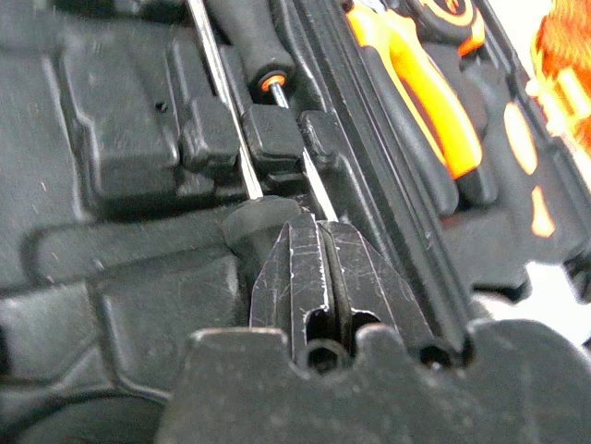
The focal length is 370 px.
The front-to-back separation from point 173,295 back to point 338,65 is 4.9 centimeters.
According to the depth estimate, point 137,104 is 9.9 centimeters from the camera.
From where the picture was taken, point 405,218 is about 11.6 centimeters away.
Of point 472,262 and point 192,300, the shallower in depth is point 192,300.
